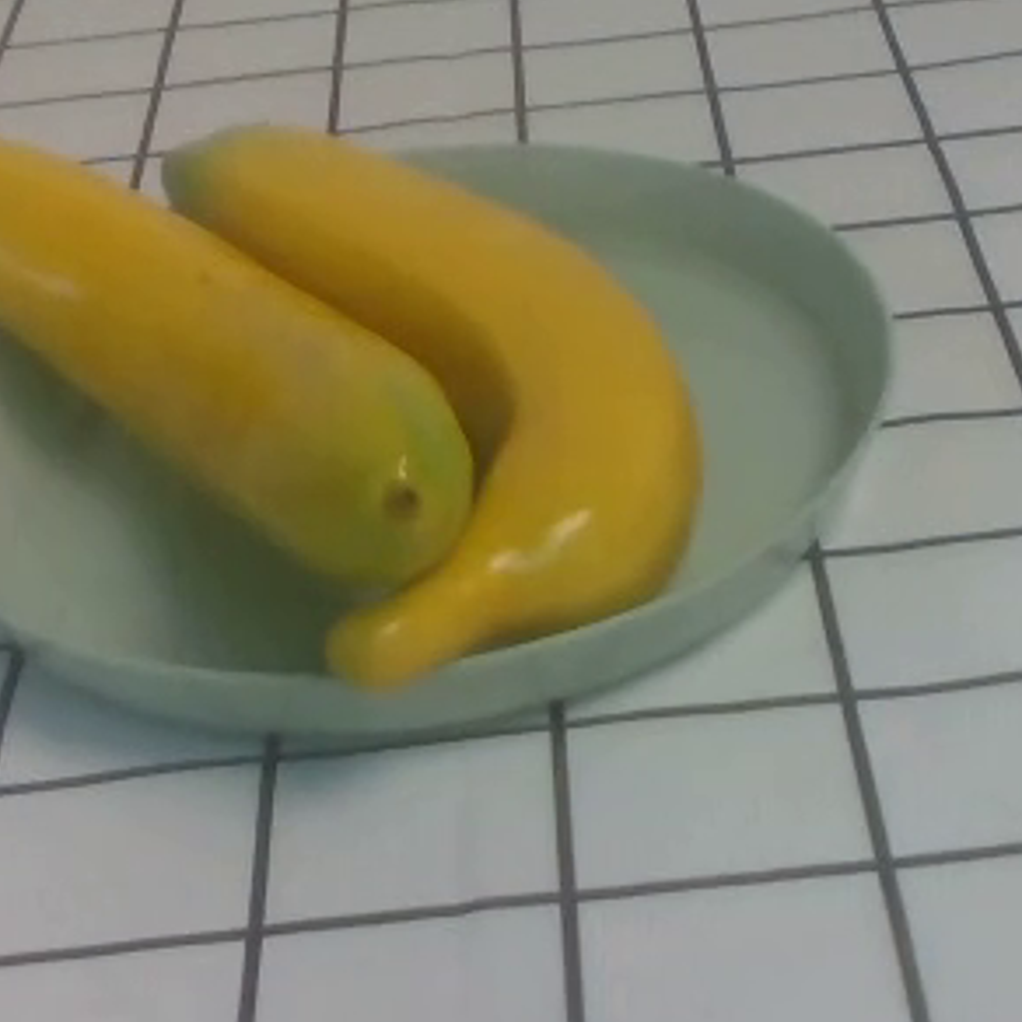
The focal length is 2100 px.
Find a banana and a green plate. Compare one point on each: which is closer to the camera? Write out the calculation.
Banana: at (295, 414), depth ≈ 32.5 cm
Green plate: at (138, 589), depth ≈ 36.5 cm
Depths: 32.5 < 36.5
Closer to the camera: banana
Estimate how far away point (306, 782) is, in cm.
32.9
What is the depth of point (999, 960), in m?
0.29
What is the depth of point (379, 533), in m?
0.32
